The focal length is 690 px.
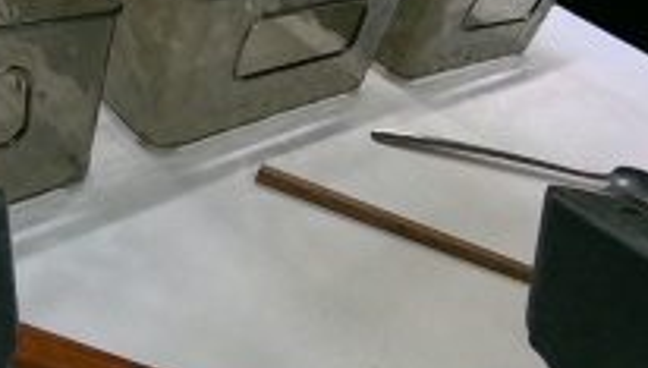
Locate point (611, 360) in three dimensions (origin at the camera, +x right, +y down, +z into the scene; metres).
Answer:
(0.034, 0.021, 0.088)

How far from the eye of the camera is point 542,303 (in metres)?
0.100

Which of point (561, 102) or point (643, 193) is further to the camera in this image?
point (561, 102)

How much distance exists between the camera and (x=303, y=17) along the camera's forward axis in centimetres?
33.1

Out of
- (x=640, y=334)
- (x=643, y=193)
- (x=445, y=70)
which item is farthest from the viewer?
(x=445, y=70)

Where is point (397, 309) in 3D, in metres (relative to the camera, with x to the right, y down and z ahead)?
(0.027, 0.048, 0.268)

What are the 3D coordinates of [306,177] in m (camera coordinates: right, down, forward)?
(-0.009, -0.003, 0.312)

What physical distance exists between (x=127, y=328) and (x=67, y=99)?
0.080 m

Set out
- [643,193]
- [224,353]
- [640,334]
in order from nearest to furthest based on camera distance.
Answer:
[640,334], [224,353], [643,193]

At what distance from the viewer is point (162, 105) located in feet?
0.898

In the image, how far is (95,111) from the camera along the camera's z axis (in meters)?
0.238

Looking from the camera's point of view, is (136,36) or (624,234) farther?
(136,36)

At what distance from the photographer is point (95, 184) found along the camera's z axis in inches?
10.30

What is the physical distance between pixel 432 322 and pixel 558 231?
0.180m

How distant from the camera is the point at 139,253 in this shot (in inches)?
9.55

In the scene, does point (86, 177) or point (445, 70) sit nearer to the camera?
point (86, 177)

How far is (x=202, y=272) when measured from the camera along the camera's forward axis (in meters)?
0.247

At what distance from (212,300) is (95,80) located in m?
0.087

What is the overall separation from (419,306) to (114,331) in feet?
0.392

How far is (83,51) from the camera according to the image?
8.42 inches

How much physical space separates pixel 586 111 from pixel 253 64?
0.250 meters

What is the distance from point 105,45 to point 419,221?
162mm

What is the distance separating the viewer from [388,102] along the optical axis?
392 mm
